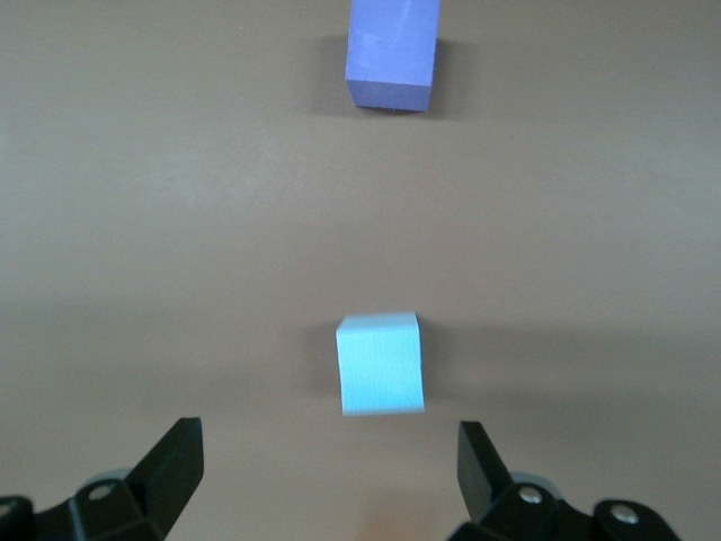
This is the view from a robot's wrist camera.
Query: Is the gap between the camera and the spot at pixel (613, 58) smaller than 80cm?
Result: yes
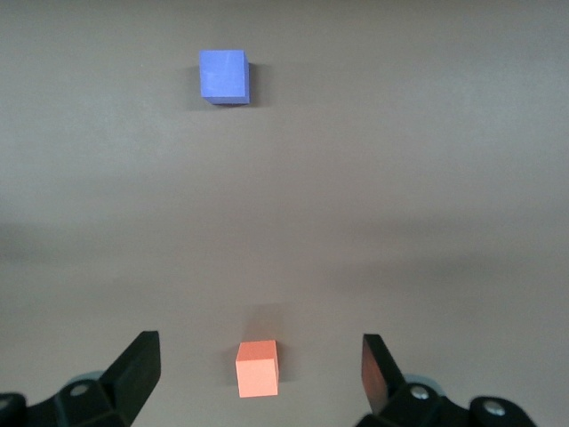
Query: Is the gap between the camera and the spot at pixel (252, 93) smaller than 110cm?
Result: yes
